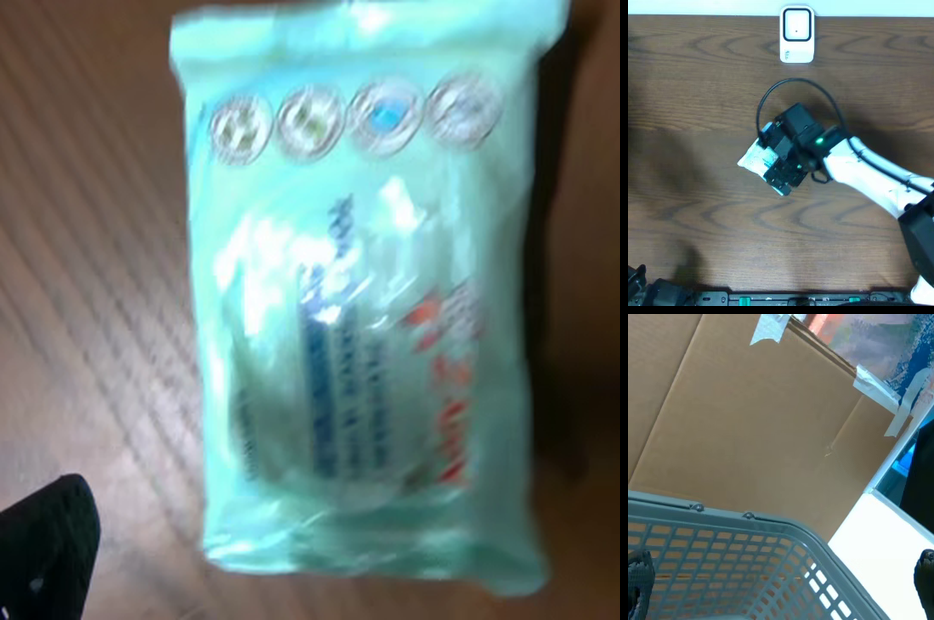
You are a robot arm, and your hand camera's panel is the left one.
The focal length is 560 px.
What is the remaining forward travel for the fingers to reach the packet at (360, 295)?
27mm
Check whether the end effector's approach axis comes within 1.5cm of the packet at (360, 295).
no
